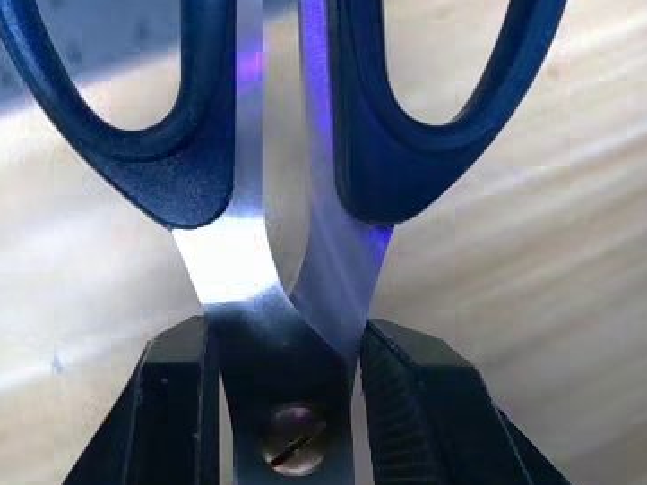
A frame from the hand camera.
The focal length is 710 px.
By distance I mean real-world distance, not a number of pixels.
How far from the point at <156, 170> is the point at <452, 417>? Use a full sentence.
The direct distance between the point at <452, 417> and the point at <156, 170> works out to 0.045 meters.
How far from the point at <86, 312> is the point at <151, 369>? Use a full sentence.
The direct distance between the point at <151, 369> and the point at <86, 312> works out to 0.143 meters.
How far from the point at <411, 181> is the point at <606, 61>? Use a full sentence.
The direct distance between the point at <606, 61> and the point at <411, 181> works out to 0.206 meters.
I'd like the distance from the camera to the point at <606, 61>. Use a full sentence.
The picture puts the point at <606, 61> at a depth of 0.270 meters.
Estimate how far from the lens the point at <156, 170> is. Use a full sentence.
Along the camera's viewing axis, the point at <156, 170> is 0.085 meters out.
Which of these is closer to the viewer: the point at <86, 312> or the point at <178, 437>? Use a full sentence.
Checking the point at <86, 312> against the point at <178, 437>, the one with less depth is the point at <178, 437>.
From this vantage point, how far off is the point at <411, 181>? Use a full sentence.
Relative to the camera, the point at <411, 181> sits at a depth of 0.092 meters.
